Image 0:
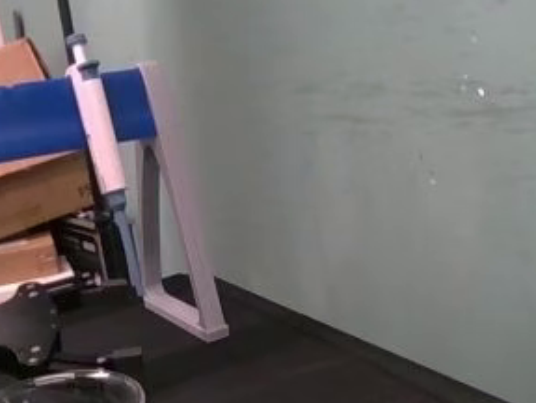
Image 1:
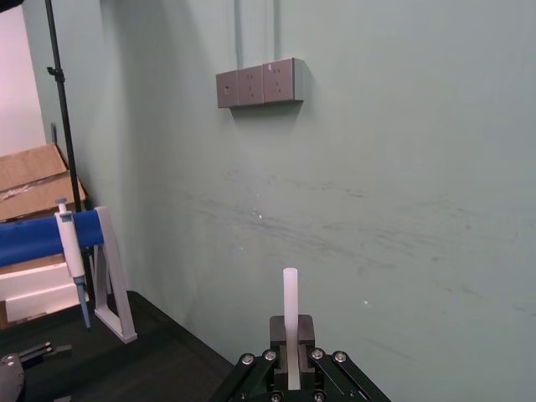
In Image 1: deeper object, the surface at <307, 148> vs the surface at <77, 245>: The surface at <307, 148>.
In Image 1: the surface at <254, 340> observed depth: 1009mm.
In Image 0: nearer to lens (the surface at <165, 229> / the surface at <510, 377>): The surface at <510, 377>.
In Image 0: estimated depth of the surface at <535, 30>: 804mm.
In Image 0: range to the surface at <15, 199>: 1873mm.
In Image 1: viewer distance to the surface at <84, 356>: 633mm.
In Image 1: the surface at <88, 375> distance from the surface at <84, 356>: 62mm.
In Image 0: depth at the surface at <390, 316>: 1096mm.
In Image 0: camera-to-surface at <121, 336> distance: 768mm.
